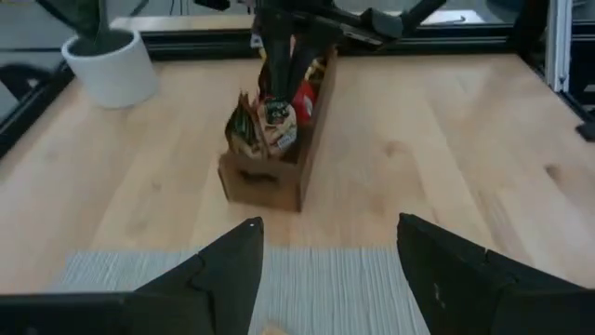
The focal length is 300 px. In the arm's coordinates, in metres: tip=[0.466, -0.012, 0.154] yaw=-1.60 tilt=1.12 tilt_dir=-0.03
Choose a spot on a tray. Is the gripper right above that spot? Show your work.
Tray: pixel (269, 177)
Spot straight below the gripper: below the picture
Offset right in the picture ≈ -0.038 m
Offset up in the picture ≈ 0.119 m
Picture right, in the arm's axes = (cos(yaw), sin(yaw)) = (cos(-1.60), sin(-1.60)) = (-0.029, -1.000)
Picture up, in the arm's axes = (-sin(yaw), cos(yaw)) = (1.000, -0.029)
Move = offset right × picture right + offset up × picture up = -0.038 × (-0.029, -1.000) + 0.119 × (1.000, -0.029) = (0.120, 0.035) m
Target = tip + move = (0.466, -0.012) + (0.120, 0.035) = (0.586, 0.023) m
Length of the move = √(0.120² + 0.035²) = 0.125 m
Lined up (within 0.02 m)? 0.125 ≥ 0.02, so no
